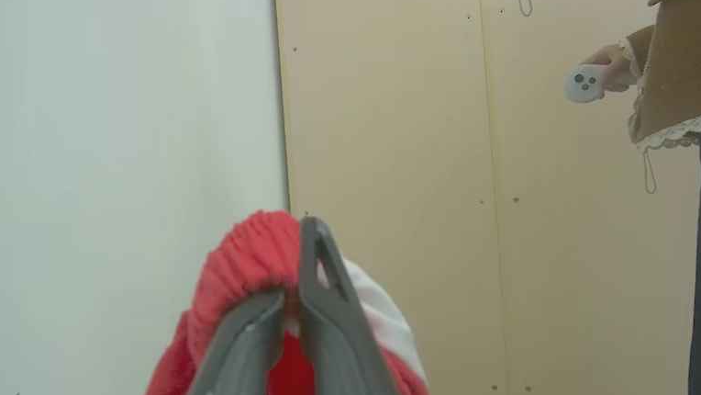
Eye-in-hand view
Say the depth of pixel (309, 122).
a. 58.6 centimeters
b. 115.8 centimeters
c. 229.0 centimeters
b
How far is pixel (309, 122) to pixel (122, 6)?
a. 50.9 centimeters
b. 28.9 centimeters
a
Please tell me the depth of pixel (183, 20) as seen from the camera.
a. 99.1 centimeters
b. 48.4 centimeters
a
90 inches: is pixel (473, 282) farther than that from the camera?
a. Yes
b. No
b
